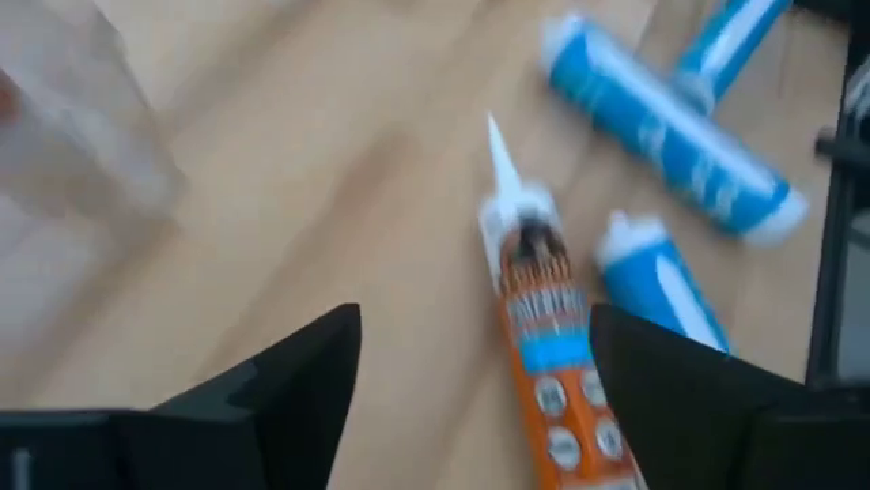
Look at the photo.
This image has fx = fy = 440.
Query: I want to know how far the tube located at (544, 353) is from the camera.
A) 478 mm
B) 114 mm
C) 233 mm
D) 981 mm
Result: C) 233 mm
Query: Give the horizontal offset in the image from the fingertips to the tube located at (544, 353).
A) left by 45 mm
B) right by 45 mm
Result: B) right by 45 mm
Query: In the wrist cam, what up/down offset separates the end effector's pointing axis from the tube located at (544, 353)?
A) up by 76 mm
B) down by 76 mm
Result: B) down by 76 mm
